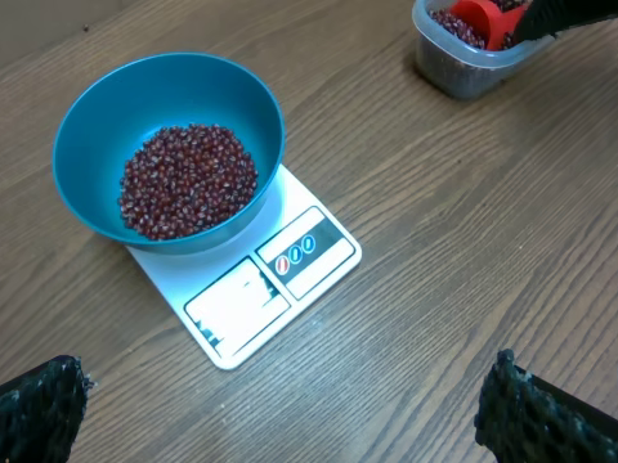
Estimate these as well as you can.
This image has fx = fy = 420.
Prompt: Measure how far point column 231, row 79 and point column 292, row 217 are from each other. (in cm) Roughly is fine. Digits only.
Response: 13

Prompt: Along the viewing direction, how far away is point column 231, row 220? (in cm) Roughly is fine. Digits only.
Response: 27

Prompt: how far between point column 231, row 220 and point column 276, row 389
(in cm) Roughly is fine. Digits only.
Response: 14

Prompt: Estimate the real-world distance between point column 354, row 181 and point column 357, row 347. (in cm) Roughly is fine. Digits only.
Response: 16

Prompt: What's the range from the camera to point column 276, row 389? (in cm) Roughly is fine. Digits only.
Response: 32

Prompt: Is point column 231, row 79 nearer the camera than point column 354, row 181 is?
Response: yes

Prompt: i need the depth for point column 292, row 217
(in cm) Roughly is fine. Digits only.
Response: 36

